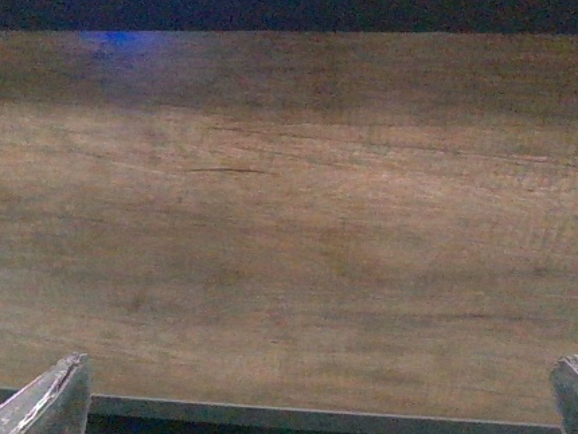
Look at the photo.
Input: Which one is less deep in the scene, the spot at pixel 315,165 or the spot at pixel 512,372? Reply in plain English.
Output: The spot at pixel 315,165 is in front.
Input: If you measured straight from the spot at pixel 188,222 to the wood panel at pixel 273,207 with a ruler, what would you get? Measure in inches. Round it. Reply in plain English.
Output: They're about 3 inches apart.
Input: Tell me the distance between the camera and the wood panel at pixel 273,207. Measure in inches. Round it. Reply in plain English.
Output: Roughly 19 inches from the viewpoint.
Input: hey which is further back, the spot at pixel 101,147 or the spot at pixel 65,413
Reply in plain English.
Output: The spot at pixel 101,147.
